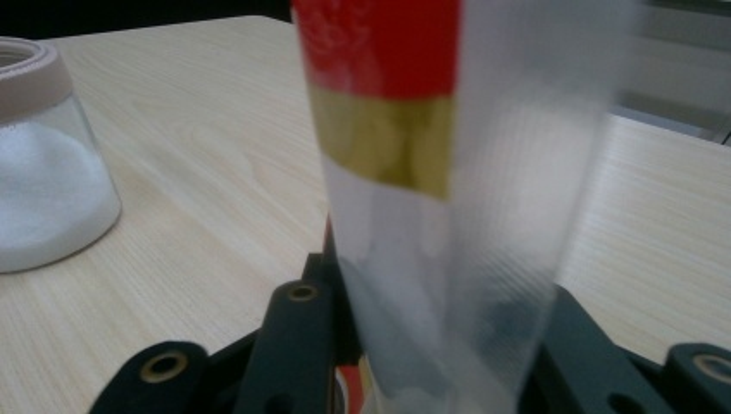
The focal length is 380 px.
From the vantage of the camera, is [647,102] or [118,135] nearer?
[118,135]

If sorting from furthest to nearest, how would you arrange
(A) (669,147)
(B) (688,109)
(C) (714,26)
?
(B) (688,109)
(C) (714,26)
(A) (669,147)

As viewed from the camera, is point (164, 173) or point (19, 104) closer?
point (19, 104)

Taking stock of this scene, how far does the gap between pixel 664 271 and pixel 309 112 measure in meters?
0.296

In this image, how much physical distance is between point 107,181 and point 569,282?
0.867 ft

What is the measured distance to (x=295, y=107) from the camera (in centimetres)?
36.6

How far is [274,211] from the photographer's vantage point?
23.6 cm

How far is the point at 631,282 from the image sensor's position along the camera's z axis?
0.672 feet

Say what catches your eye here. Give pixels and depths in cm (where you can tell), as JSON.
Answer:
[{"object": "pouch", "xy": [406, 130]}, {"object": "jar", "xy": [42, 188], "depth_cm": 17.4}]

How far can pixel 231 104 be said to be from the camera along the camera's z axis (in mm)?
366

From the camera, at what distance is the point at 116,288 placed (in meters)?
0.183

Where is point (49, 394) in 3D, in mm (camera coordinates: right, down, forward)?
(-120, 71, 142)

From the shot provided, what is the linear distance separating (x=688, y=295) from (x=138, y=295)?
0.929ft

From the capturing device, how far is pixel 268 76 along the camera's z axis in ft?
1.413

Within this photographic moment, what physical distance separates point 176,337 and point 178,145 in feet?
0.596

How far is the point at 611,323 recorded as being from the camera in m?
0.182

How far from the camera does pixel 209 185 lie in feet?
0.838

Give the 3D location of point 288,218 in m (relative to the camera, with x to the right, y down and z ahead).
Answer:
(-0.047, 0.007, 0.232)
